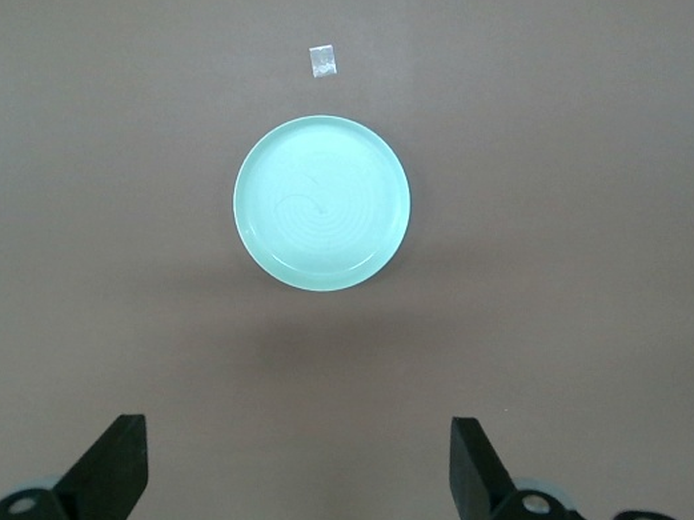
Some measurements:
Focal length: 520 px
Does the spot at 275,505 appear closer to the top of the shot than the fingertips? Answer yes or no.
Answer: No.
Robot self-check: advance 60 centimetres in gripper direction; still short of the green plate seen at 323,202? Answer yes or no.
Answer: No.
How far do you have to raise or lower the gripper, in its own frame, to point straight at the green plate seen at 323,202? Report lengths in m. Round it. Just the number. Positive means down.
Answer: -0.06
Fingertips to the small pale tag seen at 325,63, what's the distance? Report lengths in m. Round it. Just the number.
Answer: 0.44
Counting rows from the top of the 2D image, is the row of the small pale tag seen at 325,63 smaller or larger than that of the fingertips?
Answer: Smaller.
